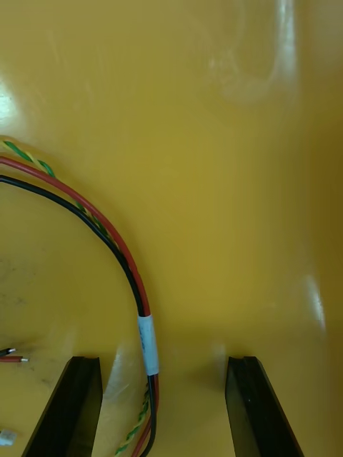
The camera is 0.081 metres above the table.
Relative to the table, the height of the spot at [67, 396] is 0.017 metres.
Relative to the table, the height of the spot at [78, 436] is 0.024 metres.
